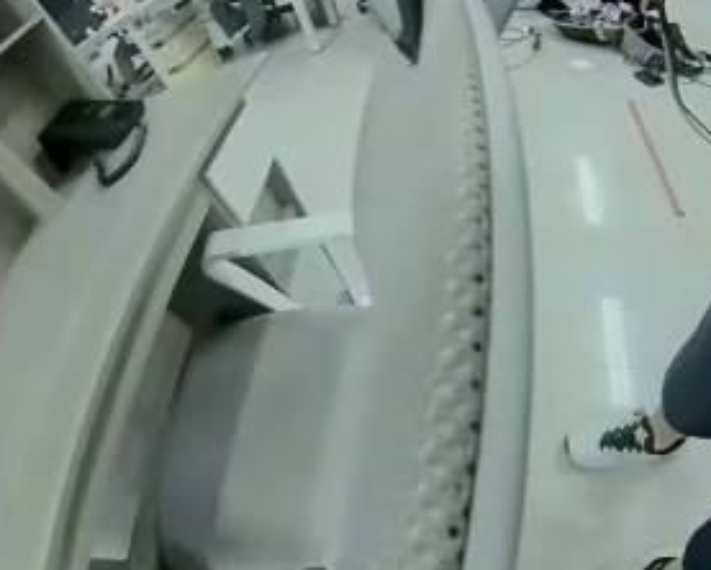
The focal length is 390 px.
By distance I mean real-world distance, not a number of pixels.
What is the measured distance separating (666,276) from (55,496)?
1.390 meters

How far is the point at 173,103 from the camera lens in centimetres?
71.5

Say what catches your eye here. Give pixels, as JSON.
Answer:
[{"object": "mesh backrest", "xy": [429, 329]}]

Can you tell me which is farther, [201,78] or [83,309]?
[201,78]

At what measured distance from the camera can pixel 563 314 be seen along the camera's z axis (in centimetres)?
98.3

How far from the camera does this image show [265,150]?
76.4 centimetres

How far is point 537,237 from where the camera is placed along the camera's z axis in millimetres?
1155

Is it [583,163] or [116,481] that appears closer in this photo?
[116,481]

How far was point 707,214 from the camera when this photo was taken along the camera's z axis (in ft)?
3.401

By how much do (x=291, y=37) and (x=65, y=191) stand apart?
2.843m

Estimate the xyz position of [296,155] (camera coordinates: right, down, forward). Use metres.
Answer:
(-0.269, -0.602, 1.811)

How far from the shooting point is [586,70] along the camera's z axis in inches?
64.86

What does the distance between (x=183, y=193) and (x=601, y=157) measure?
140.6cm

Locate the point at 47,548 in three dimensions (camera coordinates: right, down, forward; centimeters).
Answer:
(-29.3, 22.2, 24.7)

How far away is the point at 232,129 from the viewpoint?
0.656 metres

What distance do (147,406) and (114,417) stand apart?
1.473 feet

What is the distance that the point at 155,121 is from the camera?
0.691 m
